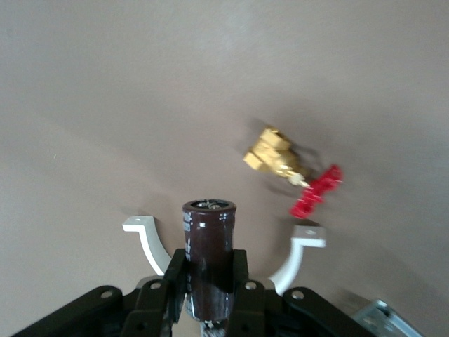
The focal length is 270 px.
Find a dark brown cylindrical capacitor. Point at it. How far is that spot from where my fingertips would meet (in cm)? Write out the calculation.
Where the fingertips would meet: pixel (209, 274), depth ≈ 16.4 cm
Dark brown cylindrical capacitor: pixel (208, 246), depth ≈ 13.8 cm
Forward = object depth − fingertip depth = 13.8 − 16.4 = -2.6 cm
Right of the fingertips ≈ 0.1 cm
Down from the fingertips ≈ -2.4 cm
Distance = √(forward² + right² + down²) = √((-2.6)² + 0.1² + (-2.4)²) = 3.5 cm
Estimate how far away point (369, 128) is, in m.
0.216
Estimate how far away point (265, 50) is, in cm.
21.9
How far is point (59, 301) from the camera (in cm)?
37.9
